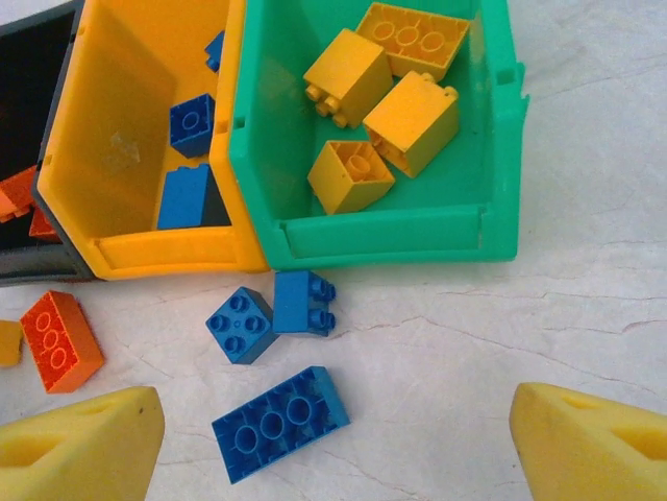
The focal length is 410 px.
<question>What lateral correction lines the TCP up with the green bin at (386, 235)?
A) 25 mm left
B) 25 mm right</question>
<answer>B)</answer>
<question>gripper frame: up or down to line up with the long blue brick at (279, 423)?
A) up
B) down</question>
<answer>B)</answer>
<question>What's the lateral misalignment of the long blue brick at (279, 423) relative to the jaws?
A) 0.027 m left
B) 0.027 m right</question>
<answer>A)</answer>
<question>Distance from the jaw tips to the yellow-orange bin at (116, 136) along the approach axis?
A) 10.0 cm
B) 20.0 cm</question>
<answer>B)</answer>
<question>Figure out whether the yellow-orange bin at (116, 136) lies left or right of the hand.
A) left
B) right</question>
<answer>A)</answer>
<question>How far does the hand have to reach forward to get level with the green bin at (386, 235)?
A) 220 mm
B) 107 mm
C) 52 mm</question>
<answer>B)</answer>
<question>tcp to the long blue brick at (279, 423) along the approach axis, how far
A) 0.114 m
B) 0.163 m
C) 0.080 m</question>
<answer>C)</answer>
